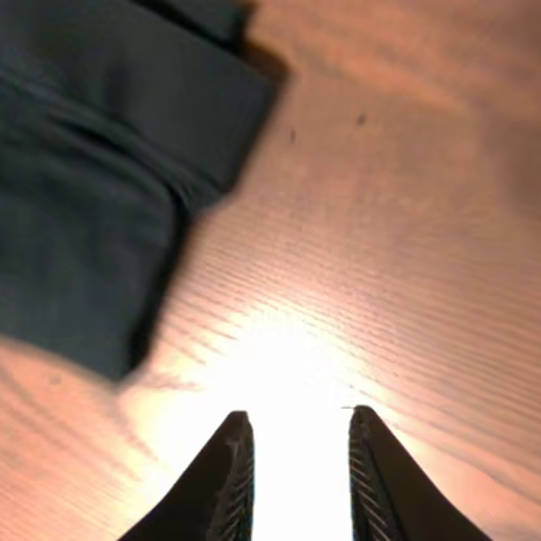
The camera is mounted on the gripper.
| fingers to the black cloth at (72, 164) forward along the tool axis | 0.226 metres |
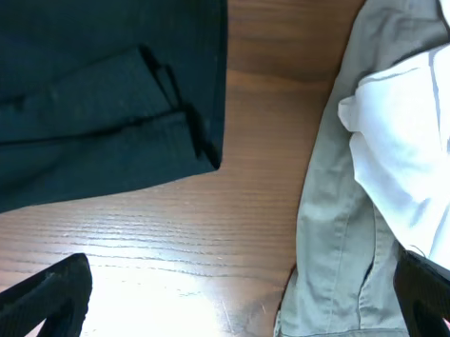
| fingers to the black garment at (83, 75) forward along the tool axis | 0.195 metres |
